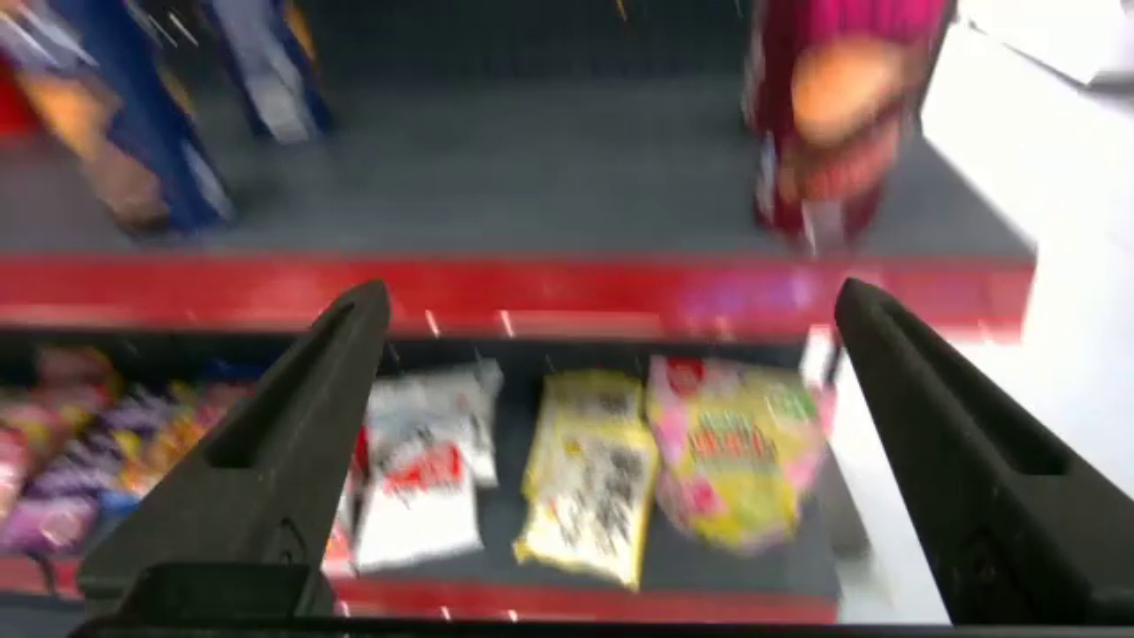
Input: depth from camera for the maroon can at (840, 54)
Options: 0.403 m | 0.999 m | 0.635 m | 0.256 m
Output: 0.256 m
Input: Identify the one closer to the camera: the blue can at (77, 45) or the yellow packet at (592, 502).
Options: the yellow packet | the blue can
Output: the blue can
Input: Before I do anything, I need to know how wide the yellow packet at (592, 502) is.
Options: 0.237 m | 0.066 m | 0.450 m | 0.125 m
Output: 0.125 m
